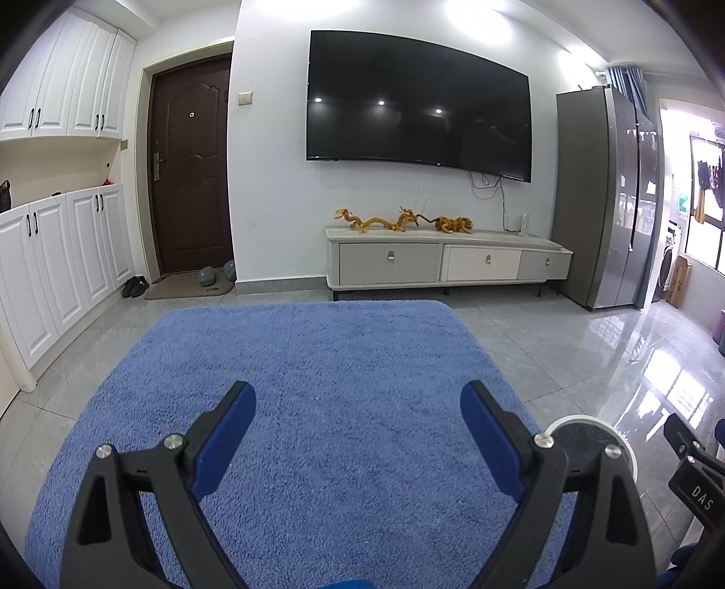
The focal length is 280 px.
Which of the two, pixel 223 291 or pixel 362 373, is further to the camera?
pixel 223 291

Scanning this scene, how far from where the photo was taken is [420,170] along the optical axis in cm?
155.2

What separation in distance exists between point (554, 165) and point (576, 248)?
709mm

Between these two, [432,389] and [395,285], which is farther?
[395,285]

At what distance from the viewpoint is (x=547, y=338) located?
1261 millimetres

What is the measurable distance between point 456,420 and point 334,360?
0.178 m

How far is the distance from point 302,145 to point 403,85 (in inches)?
27.97

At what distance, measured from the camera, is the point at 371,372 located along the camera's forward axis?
0.348m

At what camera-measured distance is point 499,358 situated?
44.72 inches

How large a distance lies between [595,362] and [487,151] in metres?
1.439

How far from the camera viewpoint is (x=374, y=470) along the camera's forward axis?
8.58 inches

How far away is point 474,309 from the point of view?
157.4cm

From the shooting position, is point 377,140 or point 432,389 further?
point 377,140

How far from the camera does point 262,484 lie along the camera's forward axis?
0.648 feet

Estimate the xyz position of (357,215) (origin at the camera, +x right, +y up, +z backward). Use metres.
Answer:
(-0.009, 0.539, -1.623)

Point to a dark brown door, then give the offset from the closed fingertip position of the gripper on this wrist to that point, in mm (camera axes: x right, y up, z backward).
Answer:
(190,168), offset (-1398, 1176, -1675)

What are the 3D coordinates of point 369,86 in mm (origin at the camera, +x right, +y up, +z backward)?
(59, 1245, -1227)

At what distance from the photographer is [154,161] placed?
169.4 centimetres
